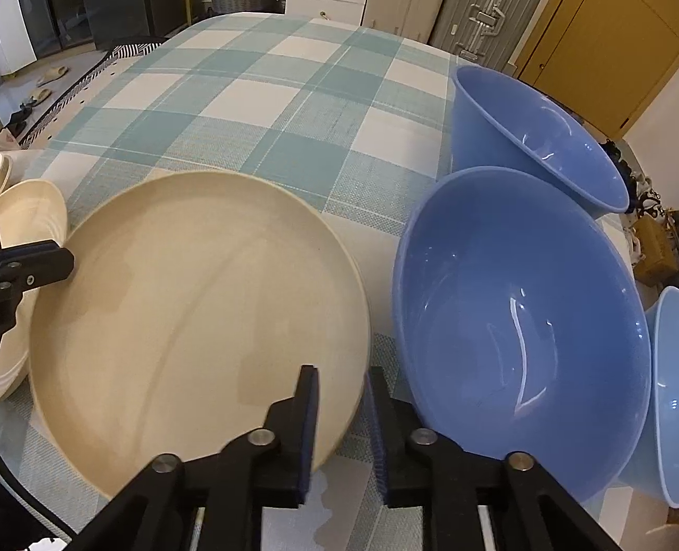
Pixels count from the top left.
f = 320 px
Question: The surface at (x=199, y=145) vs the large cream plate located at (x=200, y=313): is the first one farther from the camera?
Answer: yes

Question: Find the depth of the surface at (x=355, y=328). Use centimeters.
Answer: 17.7 cm

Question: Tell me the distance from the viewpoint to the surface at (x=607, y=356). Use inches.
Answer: 6.0 in

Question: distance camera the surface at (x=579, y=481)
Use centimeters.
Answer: 10.5 cm

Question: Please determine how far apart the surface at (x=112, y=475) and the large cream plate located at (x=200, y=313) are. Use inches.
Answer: 4.8 in

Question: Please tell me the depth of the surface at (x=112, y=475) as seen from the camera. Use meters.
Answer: 0.125 m

